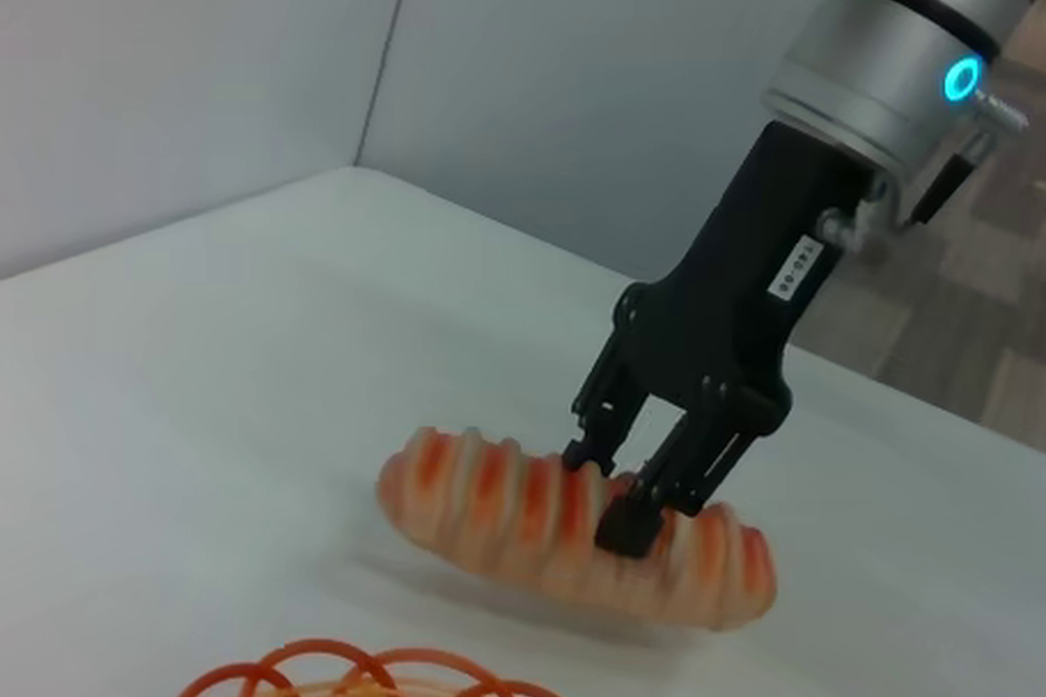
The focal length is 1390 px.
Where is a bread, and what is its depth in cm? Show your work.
Pixel: (485, 498)
Opposite edges: (382, 472), (773, 596)
Size in pixels = sqrt((773 - 382)^2 + (596 - 472)^2) = 410 px
Actual size: about 13.9 cm
Distance from the camera = focal length * actual size / size in pixels = 1390 * 13.9 / 410 = 47.1 cm
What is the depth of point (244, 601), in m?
0.463
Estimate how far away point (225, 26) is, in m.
0.667
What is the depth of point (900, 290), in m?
2.869
